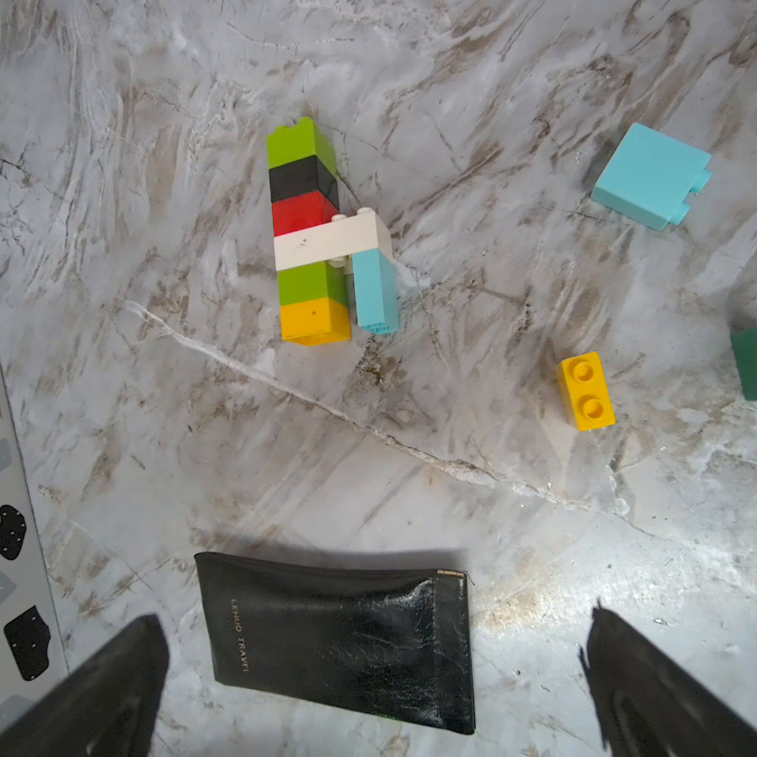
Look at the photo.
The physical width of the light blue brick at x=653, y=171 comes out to 39 mm.
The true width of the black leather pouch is 79 mm.
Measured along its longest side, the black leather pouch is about 168 mm.
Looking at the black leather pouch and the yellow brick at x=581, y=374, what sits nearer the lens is the yellow brick.
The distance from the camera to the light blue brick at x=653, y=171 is 207 mm.
